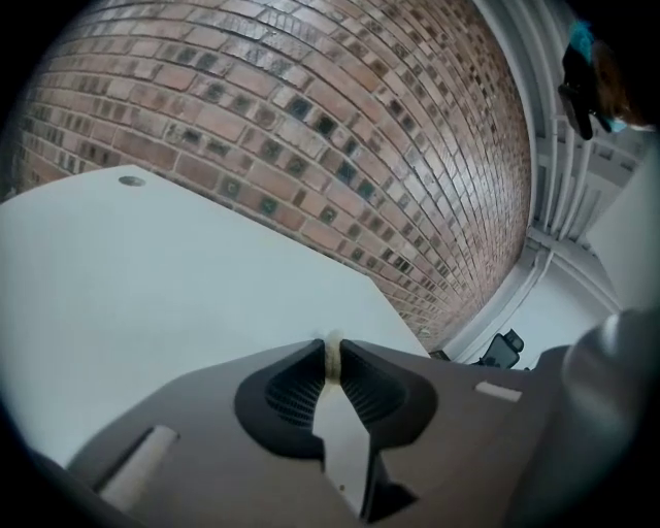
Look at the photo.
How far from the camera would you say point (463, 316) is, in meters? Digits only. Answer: 1.602
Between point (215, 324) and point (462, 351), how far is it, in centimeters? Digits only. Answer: 337.9
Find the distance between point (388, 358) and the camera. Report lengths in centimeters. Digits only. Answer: 6.9
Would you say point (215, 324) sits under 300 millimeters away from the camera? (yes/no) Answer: yes
